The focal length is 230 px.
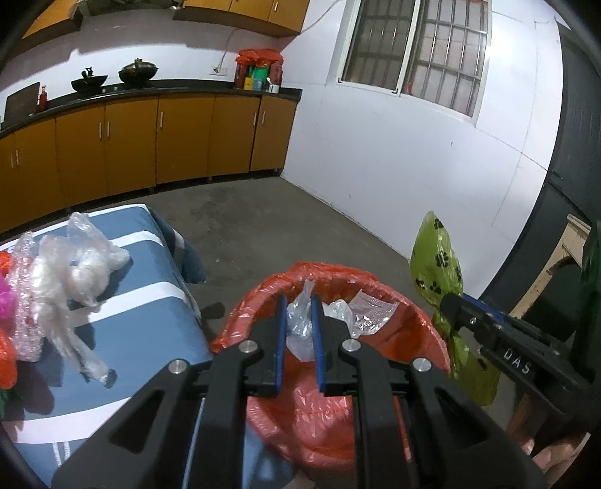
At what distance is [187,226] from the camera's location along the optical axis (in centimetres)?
120.3

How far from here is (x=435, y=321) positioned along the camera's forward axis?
169mm

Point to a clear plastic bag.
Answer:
(300, 323)

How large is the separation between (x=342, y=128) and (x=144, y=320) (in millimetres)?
1674

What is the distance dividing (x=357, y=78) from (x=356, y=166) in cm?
81.0

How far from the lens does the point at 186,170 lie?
1.495m

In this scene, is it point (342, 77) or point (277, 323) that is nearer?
point (277, 323)

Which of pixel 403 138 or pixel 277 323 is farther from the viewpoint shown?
pixel 403 138

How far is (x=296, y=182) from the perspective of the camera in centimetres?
201.4

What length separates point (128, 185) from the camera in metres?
1.239

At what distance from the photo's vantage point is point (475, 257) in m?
1.027

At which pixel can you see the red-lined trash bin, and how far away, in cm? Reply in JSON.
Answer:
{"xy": [263, 293], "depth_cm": 27.6}

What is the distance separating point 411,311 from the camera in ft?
1.010

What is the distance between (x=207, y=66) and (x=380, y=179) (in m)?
1.796

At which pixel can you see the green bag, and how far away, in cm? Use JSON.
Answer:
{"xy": [435, 256], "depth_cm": 18.8}

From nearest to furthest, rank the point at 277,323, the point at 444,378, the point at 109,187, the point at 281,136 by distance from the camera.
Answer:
the point at 444,378, the point at 277,323, the point at 109,187, the point at 281,136

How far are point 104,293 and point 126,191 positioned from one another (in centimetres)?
149.8

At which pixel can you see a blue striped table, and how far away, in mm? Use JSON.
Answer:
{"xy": [142, 331], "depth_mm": 189}

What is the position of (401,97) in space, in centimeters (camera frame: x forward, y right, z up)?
(111.9, 63.7, 92.1)

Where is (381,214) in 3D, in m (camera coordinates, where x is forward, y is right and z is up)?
(1.466, 0.546, 0.209)

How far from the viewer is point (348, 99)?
1391 millimetres
